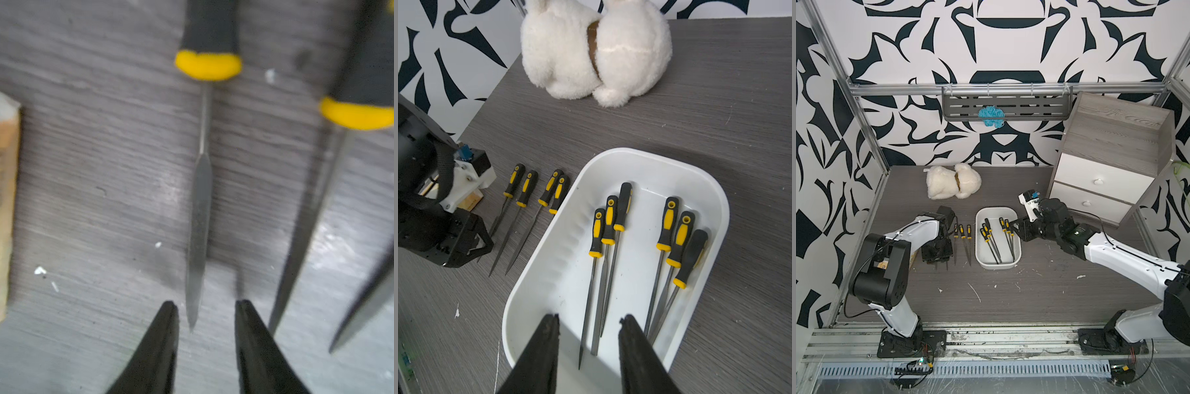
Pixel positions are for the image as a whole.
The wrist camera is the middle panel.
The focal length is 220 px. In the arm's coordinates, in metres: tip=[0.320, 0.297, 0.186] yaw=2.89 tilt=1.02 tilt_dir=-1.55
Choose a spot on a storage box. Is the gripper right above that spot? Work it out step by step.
Storage box: pixel (720, 205)
Spot straight below the gripper: (657, 328)
Offset right in the image ≈ 0.076 m
Offset up in the image ≈ 0.090 m
Image right, in the arm's axes = (cos(yaw), sin(yaw)) = (cos(2.89), sin(2.89)) = (-0.969, 0.249)
Image up, in the arm's axes = (-sin(yaw), cos(yaw)) = (-0.249, -0.969)
Move = offset right × image right + offset up × image up = 0.076 × (-0.969, 0.249) + 0.090 × (-0.249, -0.969) = (-0.096, -0.068) m
Goal = tip + move = (0.320, 0.297) + (-0.096, -0.068) = (0.224, 0.229) m
Length of the move = √((-0.096)² + (-0.068)²) = 0.118 m
Lined up (within 0.02 m)? 0.118 ≥ 0.02, so no
